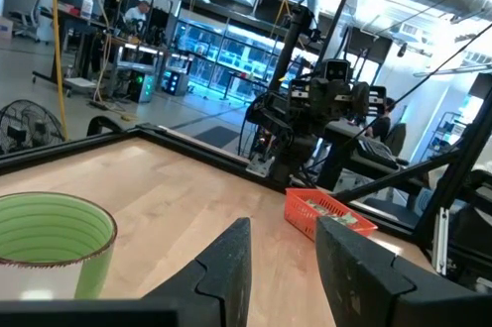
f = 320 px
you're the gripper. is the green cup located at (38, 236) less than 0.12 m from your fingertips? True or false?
false
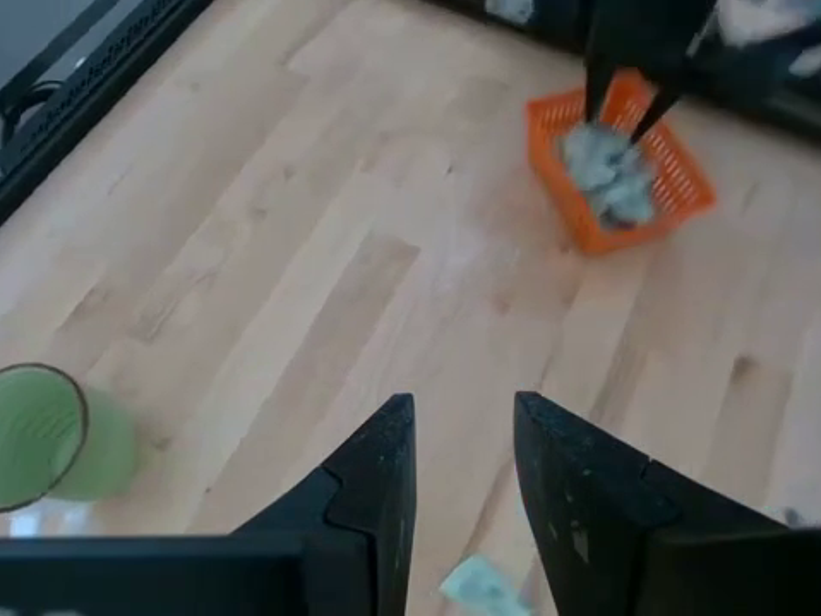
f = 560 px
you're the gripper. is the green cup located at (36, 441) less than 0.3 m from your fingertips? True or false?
false
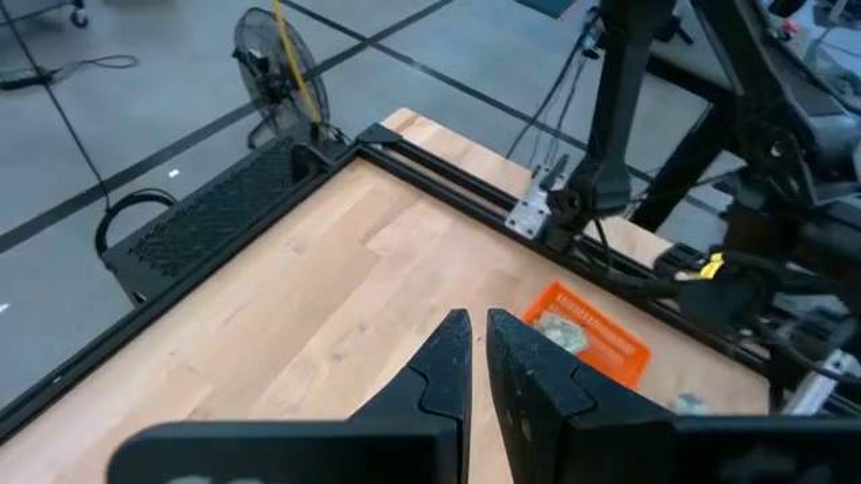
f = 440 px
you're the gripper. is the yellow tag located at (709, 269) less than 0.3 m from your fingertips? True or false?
false
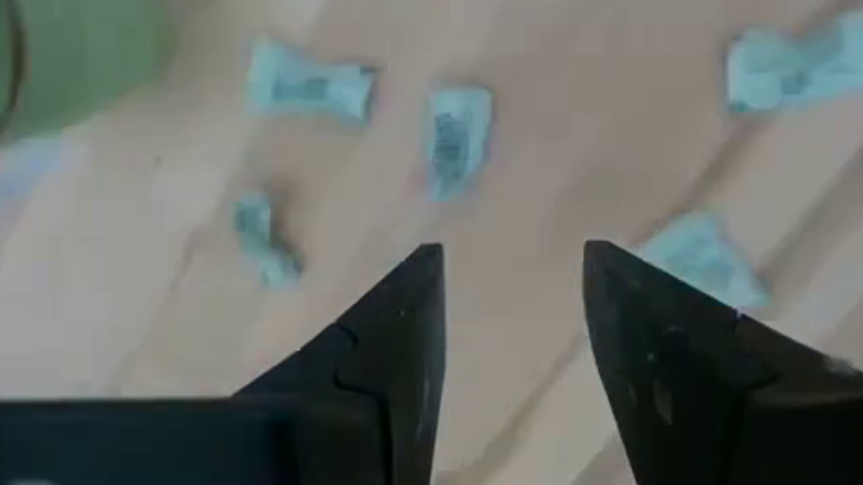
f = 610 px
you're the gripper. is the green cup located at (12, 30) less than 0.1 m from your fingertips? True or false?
false
